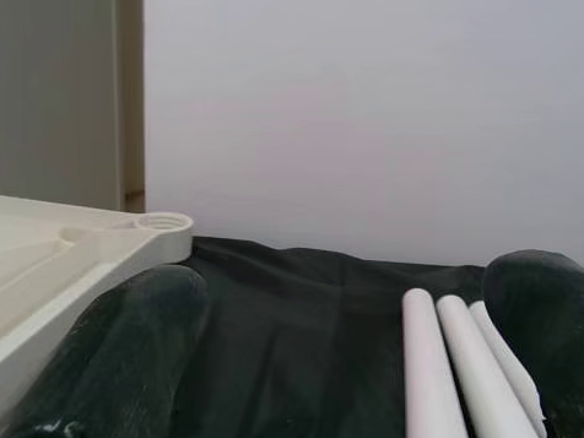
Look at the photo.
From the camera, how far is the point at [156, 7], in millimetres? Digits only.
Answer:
522
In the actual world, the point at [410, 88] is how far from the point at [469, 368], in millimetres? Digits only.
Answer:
302
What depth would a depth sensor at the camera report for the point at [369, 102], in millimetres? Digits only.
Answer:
510
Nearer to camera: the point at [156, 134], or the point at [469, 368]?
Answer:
point at [469, 368]
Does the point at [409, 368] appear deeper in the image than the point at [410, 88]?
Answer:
No.
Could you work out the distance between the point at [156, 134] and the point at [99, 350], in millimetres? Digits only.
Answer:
530
